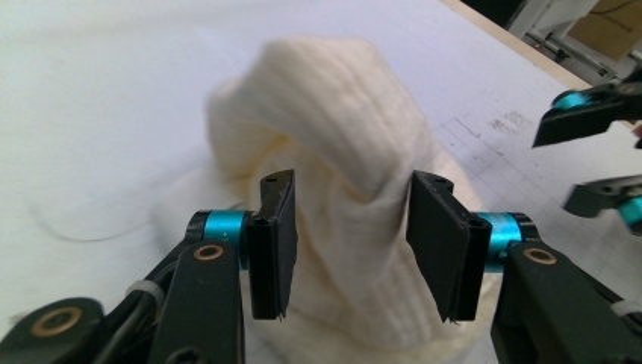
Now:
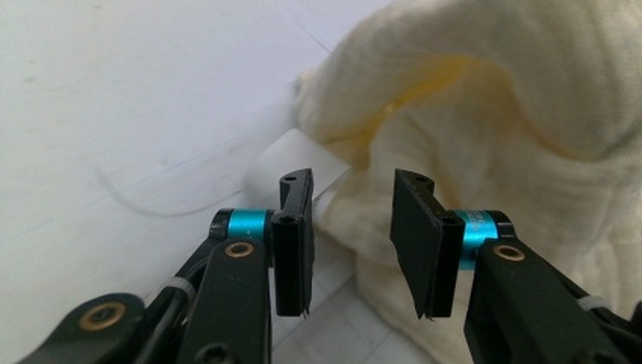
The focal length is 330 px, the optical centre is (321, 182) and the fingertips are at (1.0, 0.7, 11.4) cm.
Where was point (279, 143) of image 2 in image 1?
[181, 181]
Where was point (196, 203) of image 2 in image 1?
[111, 231]
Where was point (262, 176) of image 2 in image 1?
[165, 209]
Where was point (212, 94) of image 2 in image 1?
[145, 137]
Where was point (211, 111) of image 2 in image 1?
[140, 151]
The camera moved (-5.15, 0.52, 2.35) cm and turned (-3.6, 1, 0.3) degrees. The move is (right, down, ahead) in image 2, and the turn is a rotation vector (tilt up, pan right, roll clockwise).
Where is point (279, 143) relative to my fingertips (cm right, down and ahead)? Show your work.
Match in image 1: (181, 181)
Lens distortion: small
With the camera's turn undone = (181, 181) rotated by (3.6, -1, -0.3) degrees = (174, 161)
Disparity in x = 174 − 279 = -105 px
Pixels from centre = 174 − 321 = -147 px
Depth = (focal length × move right − pixels from centre × move ahead) ÷ disparity = (330 × (-5.15) − (-147) × 2.35) ÷ (-105) = (-1699.5 − (-345.45)) ÷ (-105) = -1354.05 ÷ (-105) = 12.9 cm
Right of the camera = (x − centre x) × depth ÷ focal length = (279 − 321) × 12.9 ÷ 330 = -1.6 cm
Down from the camera = (y − centre y) × depth ÷ focal length = (143 − 182) × 12.9 ÷ 330 = -1.5 cm
Offset = (right, down, depth) − fingertips = (-1.6, -1.5, 12.9) − (1.0, 0.7, 11.4) = (-2.6, -2.2, 1.5) cm
Would closing now pinch that exact spot? no
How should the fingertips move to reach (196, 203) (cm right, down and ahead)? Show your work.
Match in image 1: (111, 231)
Lens distortion: small
With the camera's turn undone = (111, 231) rotated by (3.6, -1, -0.3) degrees = (105, 212)
Disparity in x = 105 − 196 = -91 px
Pixels from centre = 105 − 321 = -216 px
Depth = (focal length × move right − pixels from centre × move ahead) ÷ disparity = (330 × (-5.15) − (-216) × 2.35) ÷ (-91) = (-1699.5 − (-507.6)) ÷ (-91) = -1191.9 ÷ (-91) = 13.1 cm
Right of the camera = (x − centre x) × depth ÷ focal length = (196 − 321) × 13.1 ÷ 330 = -5.0 cm
Down from the camera = (y − centre y) × depth ÷ focal length = (203 − 182) × 13.1 ÷ 330 = 0.8 cm
Offset = (right, down, depth) − fingertips = (-5.0, 0.8, 13.1) − (1.0, 0.7, 11.4) = (-6.0, 0.1, 1.7) cm
Would closing now pinch that exact spot? no
